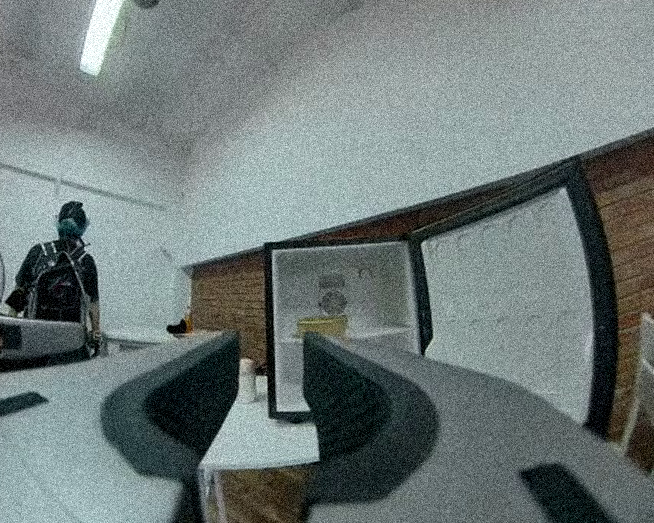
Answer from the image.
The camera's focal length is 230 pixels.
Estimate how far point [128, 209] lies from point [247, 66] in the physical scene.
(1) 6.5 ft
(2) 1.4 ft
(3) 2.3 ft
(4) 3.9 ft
1
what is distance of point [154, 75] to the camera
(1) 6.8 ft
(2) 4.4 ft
2
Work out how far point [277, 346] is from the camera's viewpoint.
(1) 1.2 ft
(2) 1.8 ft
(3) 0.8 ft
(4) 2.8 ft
2
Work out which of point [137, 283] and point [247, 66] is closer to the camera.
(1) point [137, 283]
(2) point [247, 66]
2
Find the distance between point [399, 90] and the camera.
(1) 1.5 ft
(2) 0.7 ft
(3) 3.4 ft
3
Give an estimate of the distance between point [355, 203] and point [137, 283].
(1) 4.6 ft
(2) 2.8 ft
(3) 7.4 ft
3
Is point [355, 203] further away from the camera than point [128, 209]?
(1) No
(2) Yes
1
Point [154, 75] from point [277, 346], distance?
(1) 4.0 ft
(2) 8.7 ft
2
